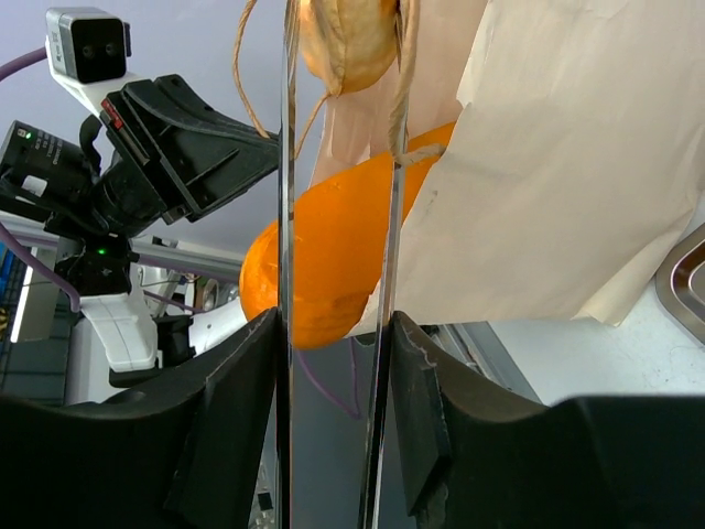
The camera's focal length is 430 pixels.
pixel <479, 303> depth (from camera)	273 mm
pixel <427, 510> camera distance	81 mm
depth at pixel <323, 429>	715 mm
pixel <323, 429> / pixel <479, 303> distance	521 mm
